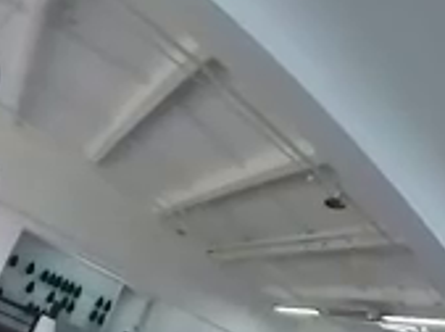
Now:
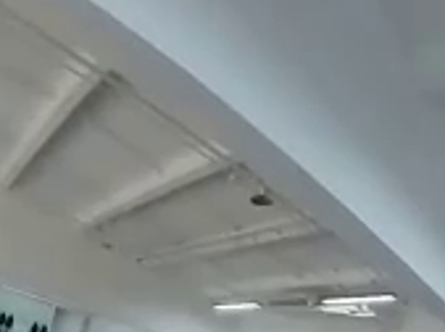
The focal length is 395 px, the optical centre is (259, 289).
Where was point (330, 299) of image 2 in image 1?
[390, 316]
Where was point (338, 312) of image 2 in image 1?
[396, 330]
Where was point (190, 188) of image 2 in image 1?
[268, 186]
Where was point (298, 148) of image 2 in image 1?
[375, 148]
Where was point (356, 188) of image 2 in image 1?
[429, 196]
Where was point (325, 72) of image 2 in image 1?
[410, 79]
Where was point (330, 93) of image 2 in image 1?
[413, 100]
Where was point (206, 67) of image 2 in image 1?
[295, 58]
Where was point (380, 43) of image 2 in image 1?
out of view
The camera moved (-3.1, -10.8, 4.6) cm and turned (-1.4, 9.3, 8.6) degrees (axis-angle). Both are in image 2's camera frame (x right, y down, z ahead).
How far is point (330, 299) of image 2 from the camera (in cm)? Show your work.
Match in image 1: (390, 316)
Lens distortion: small
Corrected for the turn = (390, 316) rotated by (1.4, -9.3, -8.6) degrees = (324, 291)
Parallax in y = 291 - 299 = -8 px, too small to triangulate
Estimated depth: about 596.9 cm
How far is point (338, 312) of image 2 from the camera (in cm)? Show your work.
Match in image 1: (396, 330)
Lens distortion: small
Corrected for the turn = (396, 330) rotated by (1.4, -9.3, -8.6) degrees = (331, 303)
Parallax in y = 303 - 312 = -9 px, too small to triangulate
Estimated depth: about 623.9 cm
